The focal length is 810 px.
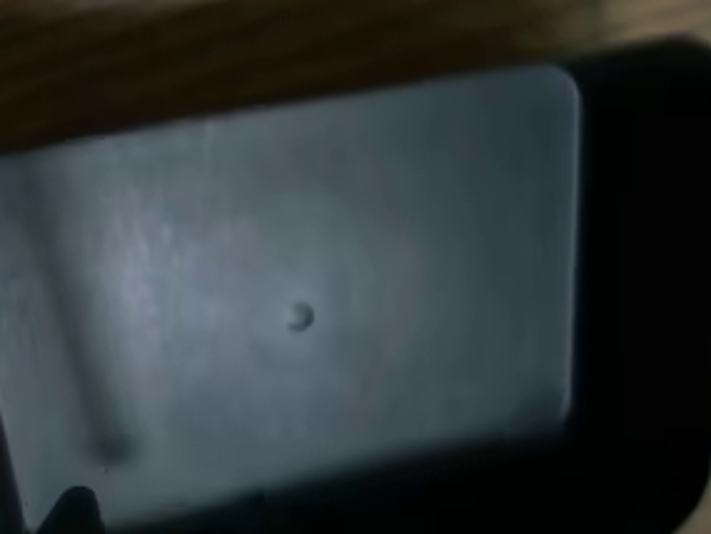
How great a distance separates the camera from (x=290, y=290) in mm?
213

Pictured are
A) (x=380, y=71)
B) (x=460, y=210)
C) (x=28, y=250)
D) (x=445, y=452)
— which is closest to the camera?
(x=28, y=250)

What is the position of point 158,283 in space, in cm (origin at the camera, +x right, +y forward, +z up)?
(-4.9, 19.7, -0.4)

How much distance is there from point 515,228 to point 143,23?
4.49 inches

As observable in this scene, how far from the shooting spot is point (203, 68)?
0.185 meters

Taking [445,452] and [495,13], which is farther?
[445,452]

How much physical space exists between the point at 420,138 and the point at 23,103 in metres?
0.099

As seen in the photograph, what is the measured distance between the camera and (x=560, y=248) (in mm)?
240

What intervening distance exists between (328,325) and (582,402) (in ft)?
0.273

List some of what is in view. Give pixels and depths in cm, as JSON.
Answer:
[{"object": "tray", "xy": [647, 288], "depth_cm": 22.7}]

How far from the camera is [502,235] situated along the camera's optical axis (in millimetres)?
232

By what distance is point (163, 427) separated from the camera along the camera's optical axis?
211 millimetres

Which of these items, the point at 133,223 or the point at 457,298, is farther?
the point at 457,298

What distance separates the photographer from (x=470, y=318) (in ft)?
0.774

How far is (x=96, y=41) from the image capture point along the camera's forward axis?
0.174 meters

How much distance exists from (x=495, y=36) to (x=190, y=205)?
0.288ft

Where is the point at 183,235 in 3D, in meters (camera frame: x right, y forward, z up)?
(-0.042, 0.196, 0.008)

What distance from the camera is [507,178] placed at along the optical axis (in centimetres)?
22.7
